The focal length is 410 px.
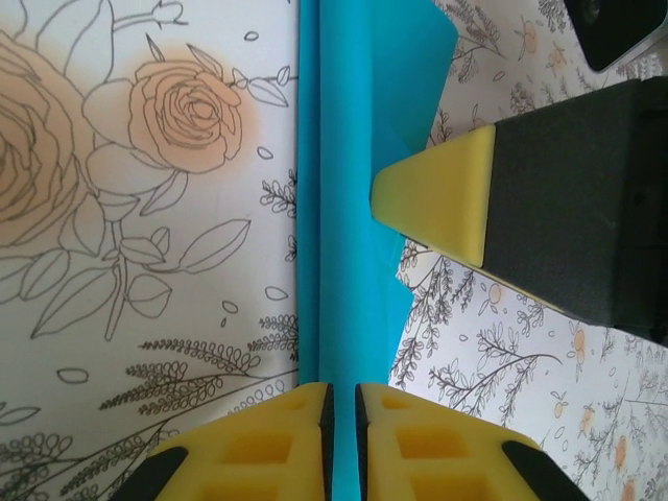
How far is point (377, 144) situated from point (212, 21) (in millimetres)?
58

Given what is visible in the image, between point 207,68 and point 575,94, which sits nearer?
point 207,68

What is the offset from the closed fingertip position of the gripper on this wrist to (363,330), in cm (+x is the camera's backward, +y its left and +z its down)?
(-1.2, -0.5, -1.4)

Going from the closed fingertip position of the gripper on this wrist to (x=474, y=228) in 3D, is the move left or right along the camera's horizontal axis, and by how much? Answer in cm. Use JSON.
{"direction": "right", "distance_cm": 3.2}

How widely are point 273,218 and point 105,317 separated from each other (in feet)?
0.15

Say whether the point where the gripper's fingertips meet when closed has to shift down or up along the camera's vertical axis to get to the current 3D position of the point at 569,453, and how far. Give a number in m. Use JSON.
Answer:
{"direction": "down", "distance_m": 0.077}

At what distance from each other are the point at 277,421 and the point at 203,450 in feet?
0.04

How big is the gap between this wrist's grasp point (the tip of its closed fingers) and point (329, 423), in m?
0.02

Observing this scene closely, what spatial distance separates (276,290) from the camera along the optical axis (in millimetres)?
108

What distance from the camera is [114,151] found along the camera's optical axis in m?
0.09

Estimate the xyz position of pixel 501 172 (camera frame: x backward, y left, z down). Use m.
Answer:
(-0.098, -0.040, -0.019)

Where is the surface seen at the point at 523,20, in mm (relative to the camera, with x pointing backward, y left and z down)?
(-191, -88, -110)

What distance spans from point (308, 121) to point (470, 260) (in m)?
0.06

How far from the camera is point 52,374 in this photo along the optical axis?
78 millimetres

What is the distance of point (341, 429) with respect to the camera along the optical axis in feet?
0.34

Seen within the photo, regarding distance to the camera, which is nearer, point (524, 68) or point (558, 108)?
point (558, 108)

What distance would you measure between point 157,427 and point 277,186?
0.06 m

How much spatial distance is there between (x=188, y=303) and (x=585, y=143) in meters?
0.10

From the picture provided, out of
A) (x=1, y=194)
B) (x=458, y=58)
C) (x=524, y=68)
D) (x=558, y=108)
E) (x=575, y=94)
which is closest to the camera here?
(x=1, y=194)

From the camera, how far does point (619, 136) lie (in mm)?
94

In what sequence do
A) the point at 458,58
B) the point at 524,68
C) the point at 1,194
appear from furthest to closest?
the point at 524,68 → the point at 458,58 → the point at 1,194

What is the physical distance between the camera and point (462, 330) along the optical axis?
0.525ft

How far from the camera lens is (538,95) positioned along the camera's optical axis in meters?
0.20

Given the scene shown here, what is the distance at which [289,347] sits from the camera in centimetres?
11.1

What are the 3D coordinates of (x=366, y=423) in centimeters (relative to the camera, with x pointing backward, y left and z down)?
(-7.3, -0.5, 3.1)

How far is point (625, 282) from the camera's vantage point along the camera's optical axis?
99 mm

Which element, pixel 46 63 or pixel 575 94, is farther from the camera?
pixel 575 94
